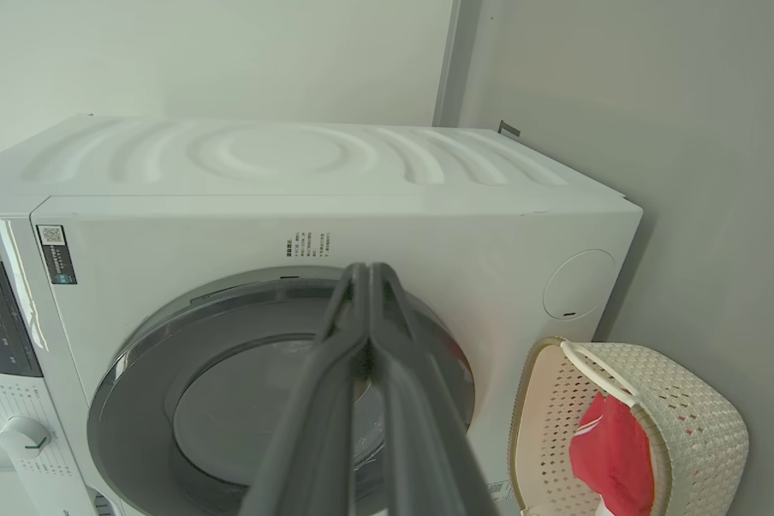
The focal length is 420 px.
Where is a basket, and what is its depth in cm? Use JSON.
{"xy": [690, 419], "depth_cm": 39.6}
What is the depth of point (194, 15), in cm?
84.0
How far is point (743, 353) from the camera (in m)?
0.431
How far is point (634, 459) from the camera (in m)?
0.460
